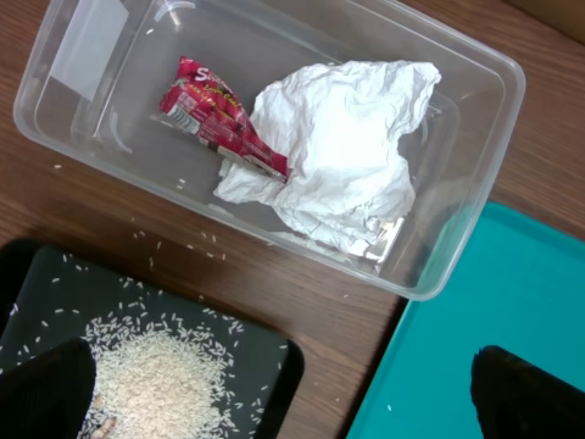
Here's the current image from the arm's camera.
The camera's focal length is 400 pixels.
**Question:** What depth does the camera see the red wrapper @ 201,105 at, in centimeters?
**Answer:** 34.5

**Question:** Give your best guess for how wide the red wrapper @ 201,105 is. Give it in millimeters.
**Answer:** 43

